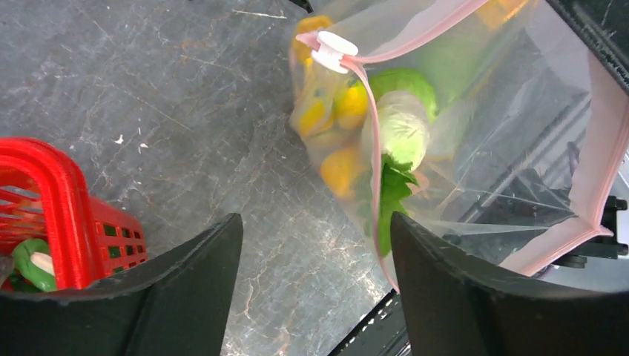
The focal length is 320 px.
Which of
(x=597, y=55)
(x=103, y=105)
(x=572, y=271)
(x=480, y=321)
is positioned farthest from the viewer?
(x=572, y=271)

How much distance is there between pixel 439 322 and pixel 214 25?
1.366 feet

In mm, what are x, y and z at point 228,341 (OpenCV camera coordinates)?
(-104, 185, 362)

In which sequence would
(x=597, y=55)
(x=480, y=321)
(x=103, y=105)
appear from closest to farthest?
(x=480, y=321)
(x=597, y=55)
(x=103, y=105)

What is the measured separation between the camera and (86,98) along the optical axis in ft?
1.145

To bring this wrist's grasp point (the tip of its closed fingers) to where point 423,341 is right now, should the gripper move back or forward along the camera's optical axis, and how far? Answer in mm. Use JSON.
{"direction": "back", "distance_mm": 48}

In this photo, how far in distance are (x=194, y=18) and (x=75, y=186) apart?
325 mm

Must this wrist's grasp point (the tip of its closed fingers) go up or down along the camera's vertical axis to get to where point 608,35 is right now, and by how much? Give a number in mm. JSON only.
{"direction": "up", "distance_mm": 61}

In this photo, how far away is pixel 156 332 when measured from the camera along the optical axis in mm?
69

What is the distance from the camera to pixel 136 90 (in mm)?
363

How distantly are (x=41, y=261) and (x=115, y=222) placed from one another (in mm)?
118

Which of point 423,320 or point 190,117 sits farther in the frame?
point 190,117

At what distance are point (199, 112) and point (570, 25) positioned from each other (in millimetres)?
358

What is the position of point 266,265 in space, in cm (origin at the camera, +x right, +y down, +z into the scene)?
(-6.3, 10.4, 38.2)

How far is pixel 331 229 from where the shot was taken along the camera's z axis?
40.9cm

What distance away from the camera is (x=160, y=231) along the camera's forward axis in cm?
35.5

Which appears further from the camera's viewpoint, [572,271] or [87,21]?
[572,271]

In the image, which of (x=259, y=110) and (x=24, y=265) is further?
(x=259, y=110)

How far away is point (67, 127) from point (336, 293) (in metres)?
0.359

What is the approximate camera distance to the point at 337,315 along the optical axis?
39.9cm

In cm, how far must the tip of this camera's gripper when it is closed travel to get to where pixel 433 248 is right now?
6.3

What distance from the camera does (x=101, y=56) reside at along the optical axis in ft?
1.171

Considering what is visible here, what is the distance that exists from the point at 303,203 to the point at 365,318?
16.8 centimetres

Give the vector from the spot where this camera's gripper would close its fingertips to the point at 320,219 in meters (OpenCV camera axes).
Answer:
(0.003, 0.032, 0.257)

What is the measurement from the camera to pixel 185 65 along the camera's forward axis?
1.248ft

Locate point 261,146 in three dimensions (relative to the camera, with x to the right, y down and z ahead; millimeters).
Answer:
(-72, -40, 395)

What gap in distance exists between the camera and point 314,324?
0.390 m
